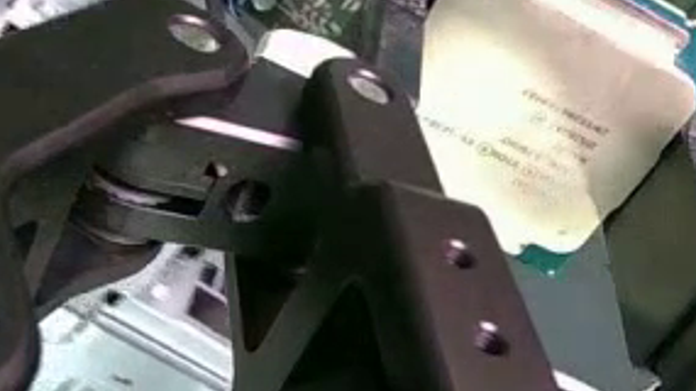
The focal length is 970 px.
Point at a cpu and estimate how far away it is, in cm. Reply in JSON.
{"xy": [538, 103], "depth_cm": 14.6}
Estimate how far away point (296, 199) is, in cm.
11.0
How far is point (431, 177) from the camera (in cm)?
10.3
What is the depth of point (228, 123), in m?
0.105
